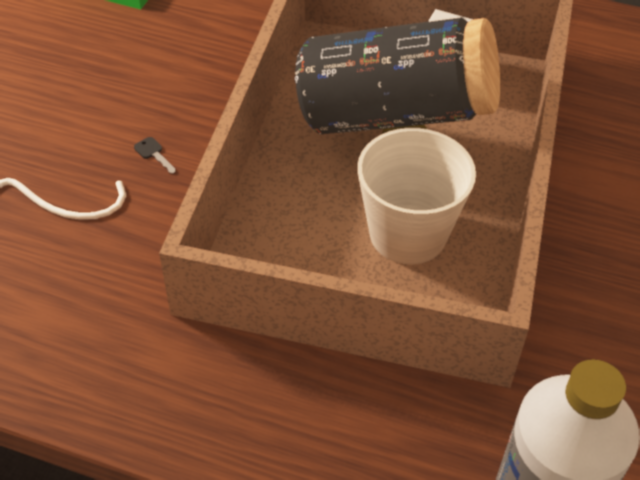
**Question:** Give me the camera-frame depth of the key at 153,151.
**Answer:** Roughly 33.6 inches

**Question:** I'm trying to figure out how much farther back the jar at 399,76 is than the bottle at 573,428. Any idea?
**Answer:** Roughly 8.5 inches

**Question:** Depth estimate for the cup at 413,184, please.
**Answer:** Roughly 31.4 inches

